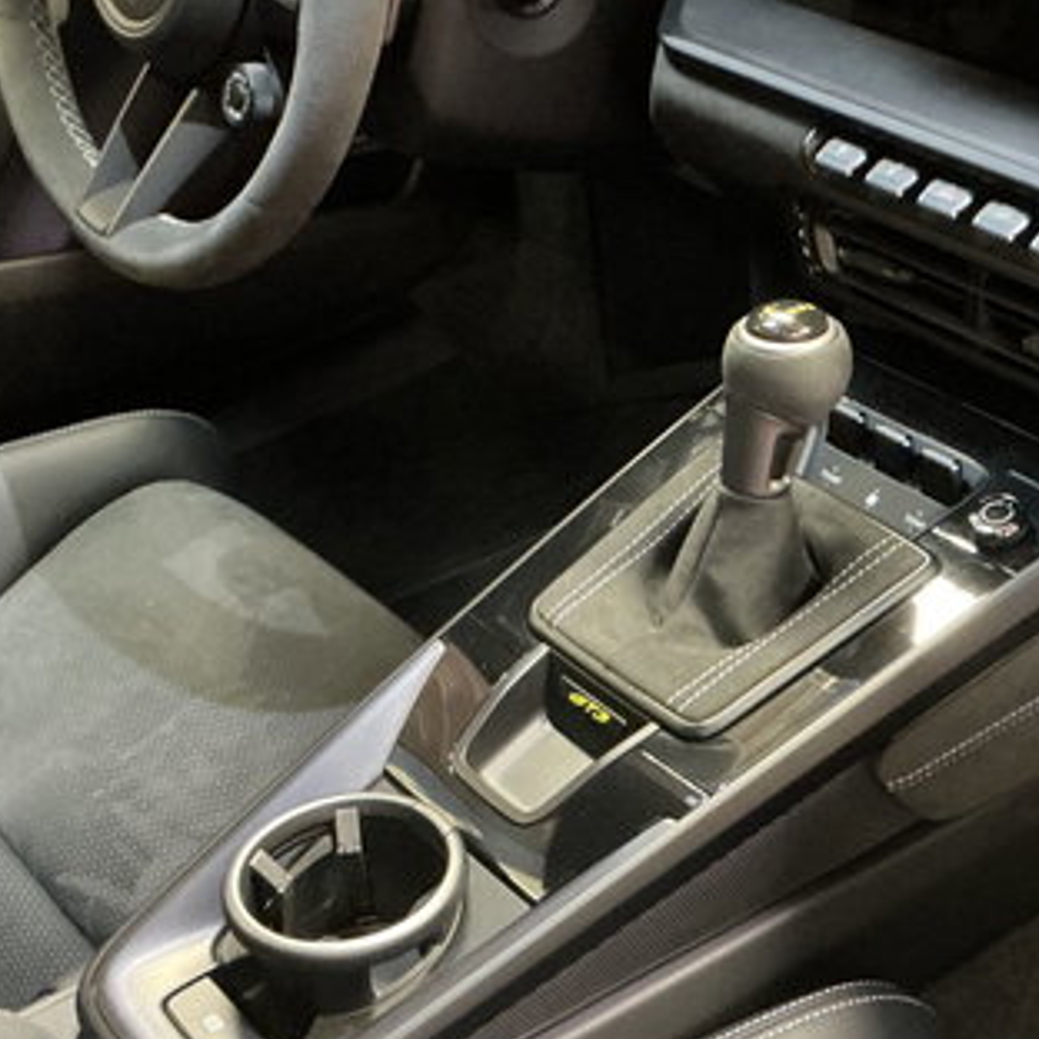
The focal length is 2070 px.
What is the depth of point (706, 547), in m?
0.739
